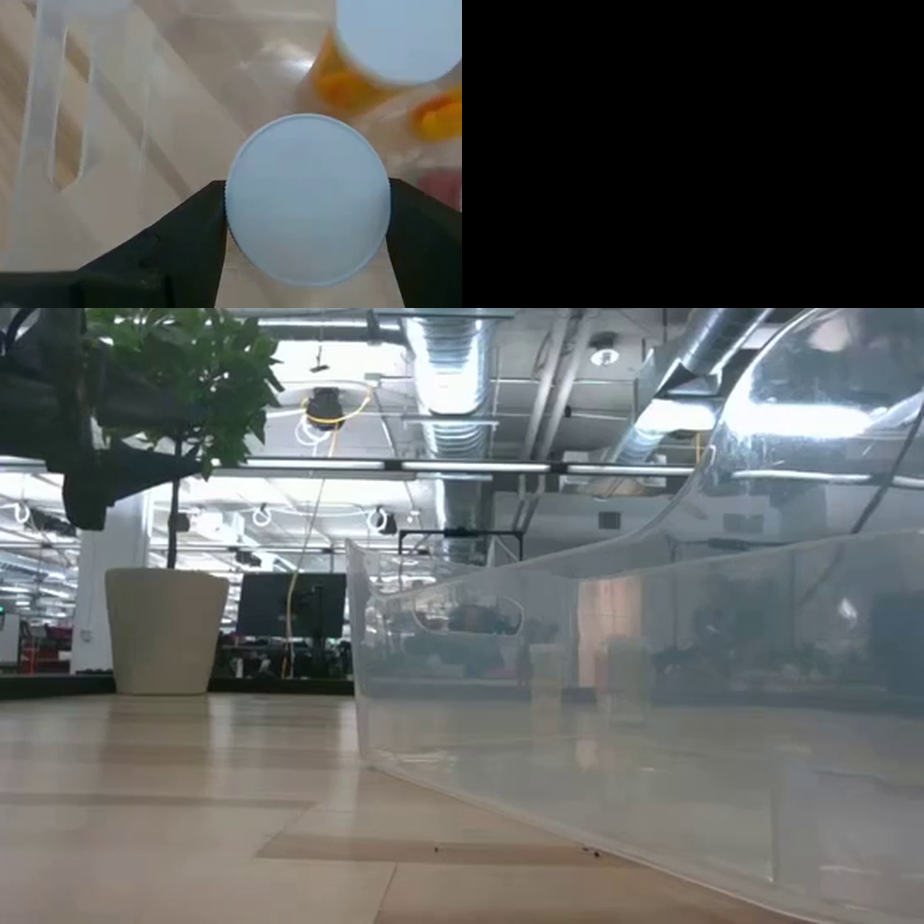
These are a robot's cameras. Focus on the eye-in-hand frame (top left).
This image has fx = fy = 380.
Question: Is the bottle near (308, 199) inside 2.5 centimetres of the manipulator's finger tips? Yes or no?
Answer: yes

